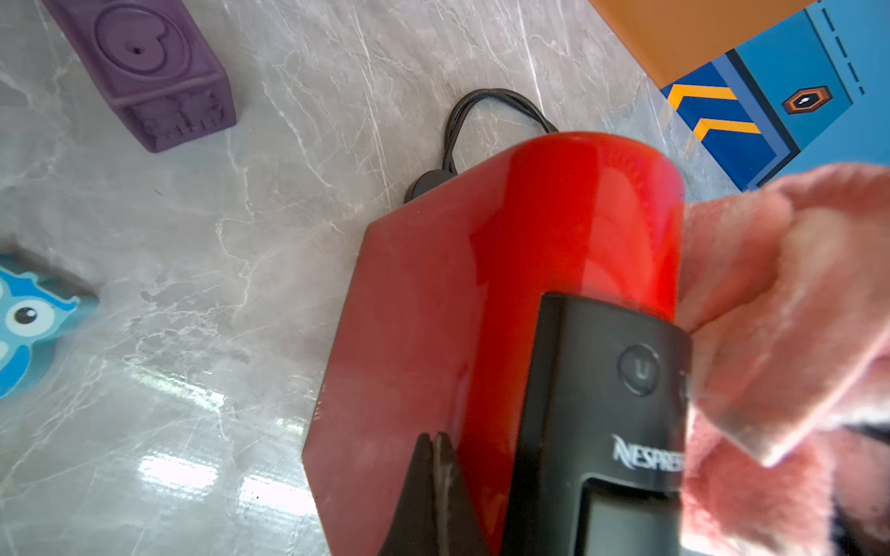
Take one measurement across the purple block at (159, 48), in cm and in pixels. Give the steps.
Physical size ≈ 5.8 cm
Edge pixels: (98, 88), (196, 26)
Size in the image = sqrt((196 - 98)^2 + (88 - 26)^2) = 116 px
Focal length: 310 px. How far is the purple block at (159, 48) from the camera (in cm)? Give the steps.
Depth = focal length * physical size / size in the image = 310 * 5.8 / 116 = 15.5 cm
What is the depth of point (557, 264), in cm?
9.2
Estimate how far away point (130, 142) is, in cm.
19.8
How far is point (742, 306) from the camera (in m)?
0.112
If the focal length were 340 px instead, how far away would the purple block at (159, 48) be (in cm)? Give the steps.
Depth = focal length * physical size / size in the image = 340 * 5.8 / 116 = 17.0 cm
